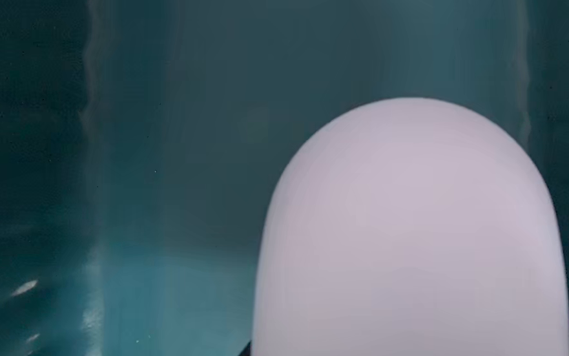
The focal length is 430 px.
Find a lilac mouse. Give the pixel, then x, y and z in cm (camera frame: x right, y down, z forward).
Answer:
[409, 287], at (2.0, 1.6, 6.7)

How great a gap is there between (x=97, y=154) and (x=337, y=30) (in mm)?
80

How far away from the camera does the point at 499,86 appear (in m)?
0.13

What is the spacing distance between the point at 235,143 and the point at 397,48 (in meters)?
0.06

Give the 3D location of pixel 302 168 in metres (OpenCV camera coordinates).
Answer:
(0.004, -0.002, 0.077)

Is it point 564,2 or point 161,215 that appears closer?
point 564,2

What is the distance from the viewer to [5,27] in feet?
0.43

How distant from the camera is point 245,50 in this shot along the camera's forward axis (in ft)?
0.47

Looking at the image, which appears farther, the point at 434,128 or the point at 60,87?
the point at 60,87

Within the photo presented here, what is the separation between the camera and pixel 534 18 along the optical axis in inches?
4.54

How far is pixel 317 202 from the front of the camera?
0.241ft

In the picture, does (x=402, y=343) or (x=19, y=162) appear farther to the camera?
(x=19, y=162)

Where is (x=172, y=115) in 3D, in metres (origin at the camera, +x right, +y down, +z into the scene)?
(-0.032, -0.019, 0.148)

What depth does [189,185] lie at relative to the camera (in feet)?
0.49

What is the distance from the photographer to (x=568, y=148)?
0.340 feet

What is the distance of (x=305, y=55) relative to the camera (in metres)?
0.14

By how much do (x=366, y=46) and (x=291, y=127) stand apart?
3.4 centimetres

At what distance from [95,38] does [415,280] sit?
12.3cm
